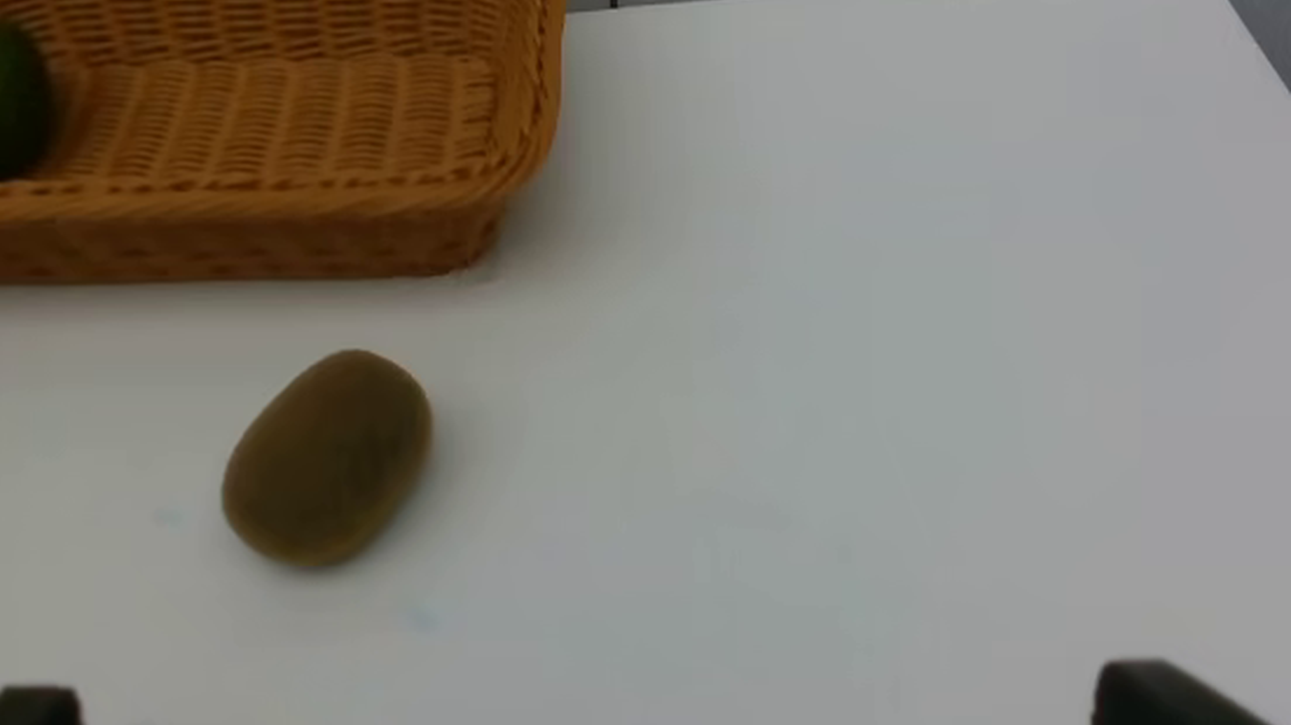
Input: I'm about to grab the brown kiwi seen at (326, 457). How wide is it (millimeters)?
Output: 78 millimeters
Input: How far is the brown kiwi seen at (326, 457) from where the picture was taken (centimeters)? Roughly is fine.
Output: 46 centimeters
